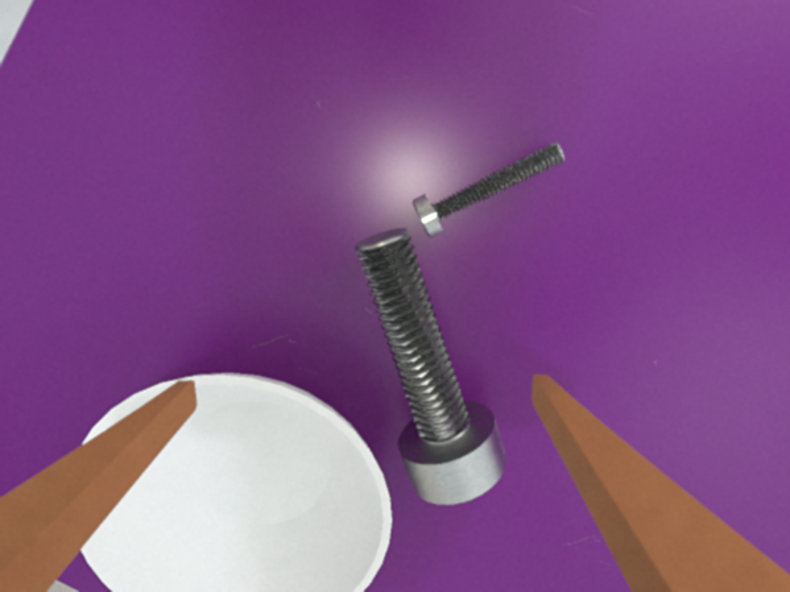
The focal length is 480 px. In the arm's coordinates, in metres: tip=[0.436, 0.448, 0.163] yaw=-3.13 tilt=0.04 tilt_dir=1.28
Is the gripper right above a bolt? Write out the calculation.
Bolt: at (447, 434)
Where the gripper would land: (380, 308)
Offset right in the image ≈ 0.026 m
Offset up in the image ≈ -0.038 m
Image right, in the arm's axes = (cos(yaw), sin(yaw)) = (cos(-3.13), sin(-3.13)) = (-1.000, -0.012)
Image up, in the arm's axes = (-sin(yaw), cos(yaw)) = (0.012, -1.000)
Move = offset right · image right + offset up · image up = 0.026 · (-1.000, -0.012) + (-0.038) · (0.012, -1.000) = (-0.026, 0.038) m
Target = tip + move = (0.436, 0.448) + (-0.026, 0.038) = (0.410, 0.486) m
Distance to move = √((-0.026)² + 0.038²) = 0.046 m
Lined up (within 0.02 m)? 0.046 ≥ 0.02, so no
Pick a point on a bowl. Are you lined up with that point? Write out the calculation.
Bowl: at (247, 499)
Where the gripper would land: (380, 308)
Offset right in the image ≈ -0.058 m
Offset up in the image ≈ -0.084 m
Image right, in the arm's axes = (cos(yaw), sin(yaw)) = (cos(-3.13), sin(-3.13)) = (-1.000, -0.012)
Image up, in the arm's axes = (-sin(yaw), cos(yaw)) = (0.012, -1.000)
Move = offset right · image right + offset up · image up = -0.058 · (-1.000, -0.012) + (-0.084) · (0.012, -1.000) = (0.057, 0.085) m
Target = tip + move = (0.436, 0.448) + (0.057, 0.085) = (0.493, 0.533) m
Distance to move = √(0.057² + 0.085²) = 0.102 m
Lined up (within 0.02 m)? 0.102 ≥ 0.02, so no
